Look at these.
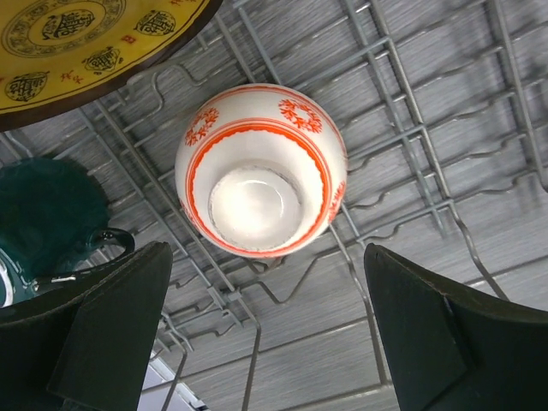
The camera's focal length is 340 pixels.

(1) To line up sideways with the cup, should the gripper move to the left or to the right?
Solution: Left
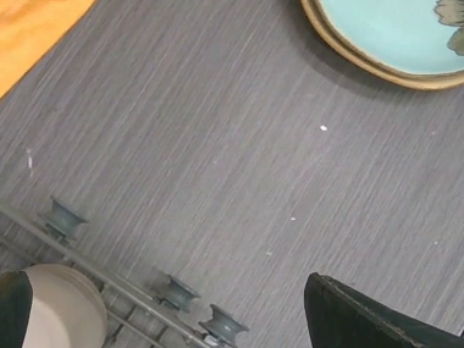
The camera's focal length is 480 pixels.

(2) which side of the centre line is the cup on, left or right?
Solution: Left
